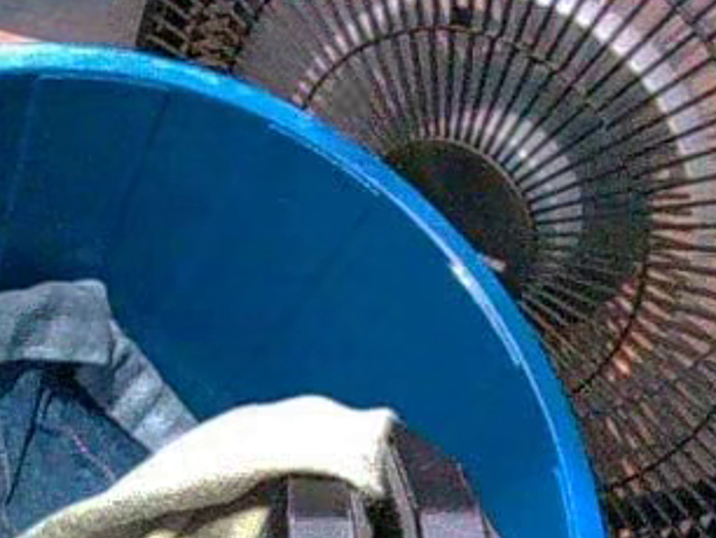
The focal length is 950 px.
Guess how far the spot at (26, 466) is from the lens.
39.0 centimetres
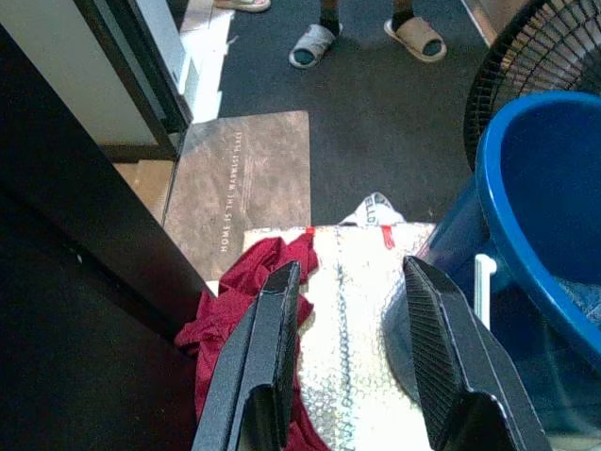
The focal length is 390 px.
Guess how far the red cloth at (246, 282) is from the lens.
54.4 centimetres
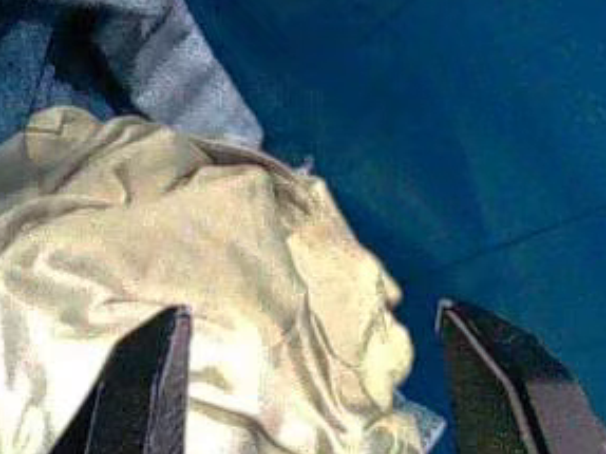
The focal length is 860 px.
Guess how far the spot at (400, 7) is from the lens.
22.4 centimetres
